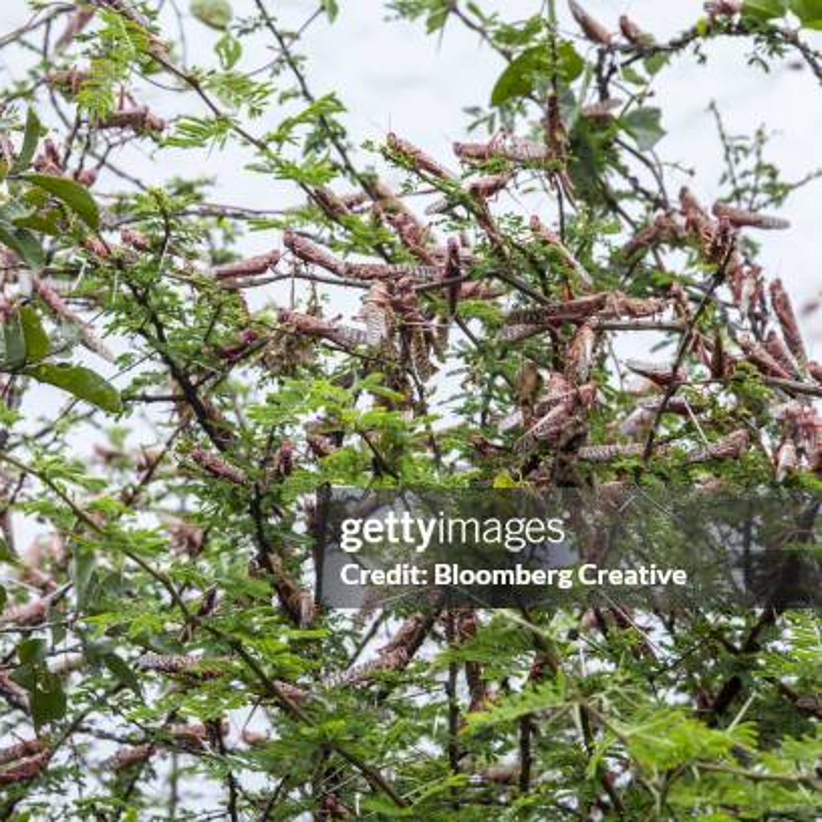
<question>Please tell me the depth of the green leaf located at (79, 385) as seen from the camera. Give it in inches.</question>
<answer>49.8in</answer>
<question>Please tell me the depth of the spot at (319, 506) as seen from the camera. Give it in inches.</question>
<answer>56.9in</answer>
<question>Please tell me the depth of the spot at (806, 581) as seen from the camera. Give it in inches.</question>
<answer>54.5in</answer>
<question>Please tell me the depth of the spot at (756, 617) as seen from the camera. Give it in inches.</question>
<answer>54.9in</answer>
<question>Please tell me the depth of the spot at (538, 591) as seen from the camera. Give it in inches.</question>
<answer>54.9in</answer>
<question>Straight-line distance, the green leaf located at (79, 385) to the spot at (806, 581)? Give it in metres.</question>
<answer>0.408m</answer>
